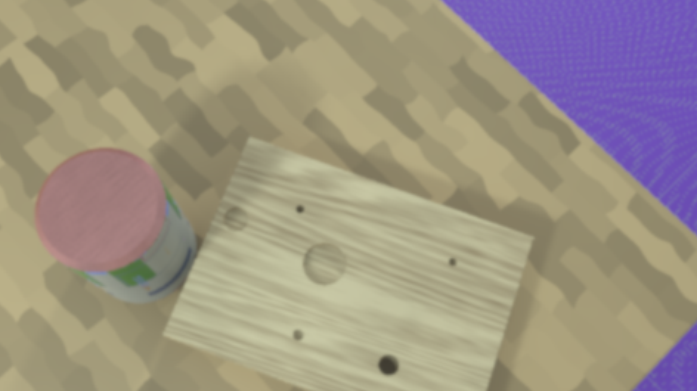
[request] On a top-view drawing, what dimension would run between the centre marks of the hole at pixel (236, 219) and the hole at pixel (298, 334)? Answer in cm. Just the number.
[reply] 9.0
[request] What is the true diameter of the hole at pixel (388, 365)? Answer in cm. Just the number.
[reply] 1.4
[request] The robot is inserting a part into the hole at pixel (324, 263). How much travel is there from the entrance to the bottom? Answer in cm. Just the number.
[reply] 0.6
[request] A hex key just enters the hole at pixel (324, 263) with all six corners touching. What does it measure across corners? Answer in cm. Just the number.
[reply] 2.9
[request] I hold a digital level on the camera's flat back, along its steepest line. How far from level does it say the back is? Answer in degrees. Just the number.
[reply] 18
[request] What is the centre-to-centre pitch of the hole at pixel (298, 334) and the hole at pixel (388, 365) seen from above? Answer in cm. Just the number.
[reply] 6.2
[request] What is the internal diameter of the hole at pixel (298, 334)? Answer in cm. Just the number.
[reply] 0.7
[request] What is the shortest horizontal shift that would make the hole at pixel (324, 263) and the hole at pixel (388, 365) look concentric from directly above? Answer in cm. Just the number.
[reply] 7.9
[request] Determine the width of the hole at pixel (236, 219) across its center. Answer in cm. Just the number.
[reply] 1.7
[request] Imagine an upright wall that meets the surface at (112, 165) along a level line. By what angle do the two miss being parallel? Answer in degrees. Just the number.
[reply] 90
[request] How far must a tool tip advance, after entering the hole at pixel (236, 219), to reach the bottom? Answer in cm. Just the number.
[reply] 0.5
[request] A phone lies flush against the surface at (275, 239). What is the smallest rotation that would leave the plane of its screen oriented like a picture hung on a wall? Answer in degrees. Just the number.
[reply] 90
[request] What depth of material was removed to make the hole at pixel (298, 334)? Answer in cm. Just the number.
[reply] 0.5
